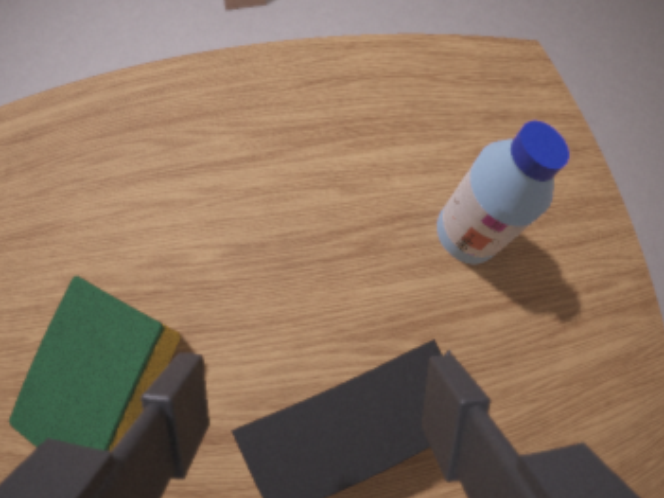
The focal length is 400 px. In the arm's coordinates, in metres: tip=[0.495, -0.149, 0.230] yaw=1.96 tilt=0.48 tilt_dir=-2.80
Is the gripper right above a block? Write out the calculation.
Block: at (339, 434)
Spot straight below the gripper: (310, 394)
Gap right in the image ~ 0.014 m
Gap up in the image ~ -0.020 m
Image right, in the arm's axes = (cos(yaw), sin(yaw)) = (cos(1.96), sin(1.96)) = (-0.379, 0.925)
Image up, in the arm's axes = (-sin(yaw), cos(yaw)) = (-0.925, -0.379)
Move = gap right * image right + gap up * image up = 0.014 * (-0.379, 0.925) + (-0.020) * (-0.925, -0.379) = (0.013, 0.021) m
Target = tip + move = (0.495, -0.149) + (0.013, 0.021) = (0.508, -0.128) m
Distance to move = sqrt(0.013**2 + 0.021**2) = 0.025 m
Lined up (within 0.02 m)? 0.025 >= 0.02, so no
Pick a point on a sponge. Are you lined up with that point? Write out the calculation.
Sponge: at (91, 370)
Spot straight below the gripper: (310, 394)
Gap right in the image ~ -0.129 m
Gap up in the image ~ 0.005 m
Image right, in the arm's axes = (cos(yaw), sin(yaw)) = (cos(1.96), sin(1.96)) = (-0.379, 0.925)
Image up, in the arm's axes = (-sin(yaw), cos(yaw)) = (-0.925, -0.379)
Move = gap right * image right + gap up * image up = -0.129 * (-0.379, 0.925) + 0.005 * (-0.925, -0.379) = (0.044, -0.121) m
Target = tip + move = (0.495, -0.149) + (0.044, -0.121) = (0.539, -0.270) m
Distance to move = sqrt(0.044**2 + (-0.121)**2) = 0.129 m
Lined up (within 0.02 m)? 0.129 >= 0.02, so no
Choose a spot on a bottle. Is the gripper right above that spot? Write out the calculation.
Bottle: at (502, 194)
Spot straight below the gripper: (310, 394)
Gap right in the image ~ 0.100 m
Gap up in the image ~ 0.099 m
Image right, in the arm's axes = (cos(yaw), sin(yaw)) = (cos(1.96), sin(1.96)) = (-0.379, 0.925)
Image up, in the arm's axes = (-sin(yaw), cos(yaw)) = (-0.925, -0.379)
Move = gap right * image right + gap up * image up = 0.100 * (-0.379, 0.925) + 0.099 * (-0.925, -0.379) = (-0.129, 0.055) m
Target = tip + move = (0.495, -0.149) + (-0.129, 0.055) = (0.366, -0.094) m
Distance to move = sqrt((-0.129)**2 + 0.055**2) = 0.140 m
Lined up (within 0.02 m)? 0.140 >= 0.02, so no
